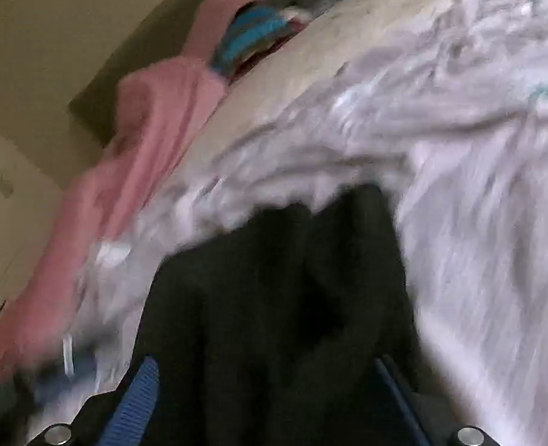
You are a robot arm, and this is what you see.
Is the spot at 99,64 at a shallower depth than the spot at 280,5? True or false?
false
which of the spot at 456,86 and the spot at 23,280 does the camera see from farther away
the spot at 23,280
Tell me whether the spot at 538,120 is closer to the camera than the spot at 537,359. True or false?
false
